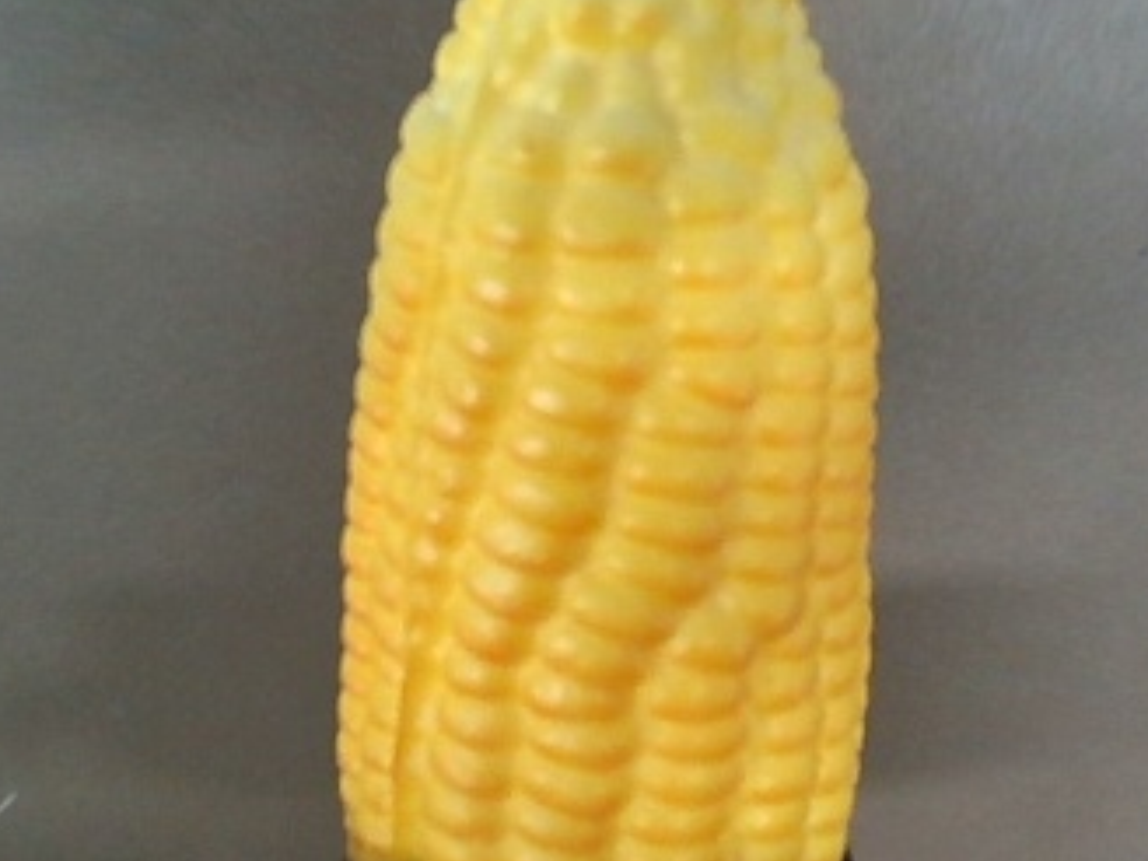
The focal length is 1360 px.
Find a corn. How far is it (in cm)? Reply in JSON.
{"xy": [614, 390], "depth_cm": 9.7}
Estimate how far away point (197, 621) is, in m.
0.182
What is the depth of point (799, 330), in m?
0.098
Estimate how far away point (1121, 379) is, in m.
0.173
